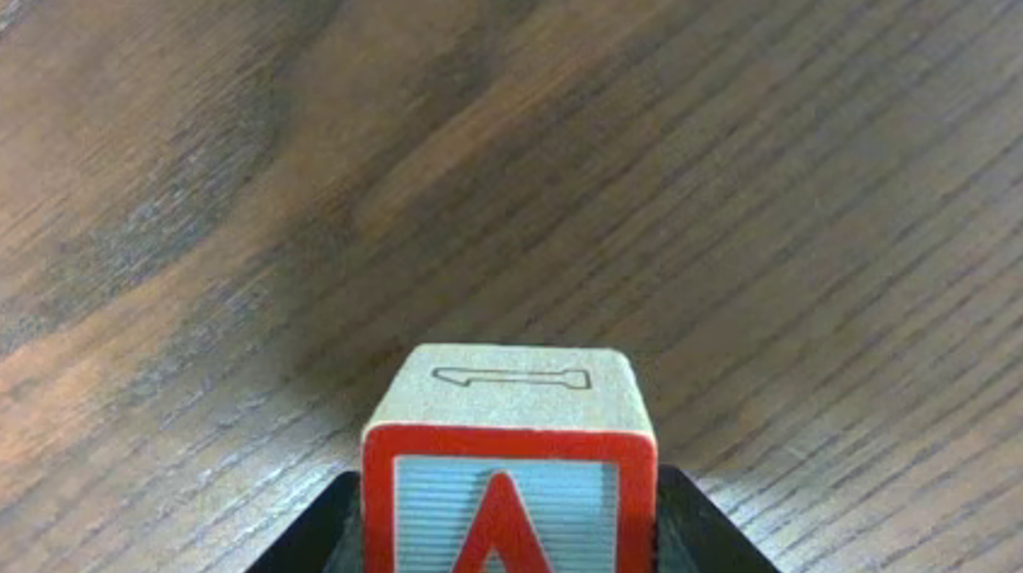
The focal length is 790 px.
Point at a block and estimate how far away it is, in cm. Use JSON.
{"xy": [509, 443], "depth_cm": 7.7}
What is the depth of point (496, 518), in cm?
7.8
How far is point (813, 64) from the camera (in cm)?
10.0
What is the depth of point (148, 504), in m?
0.115
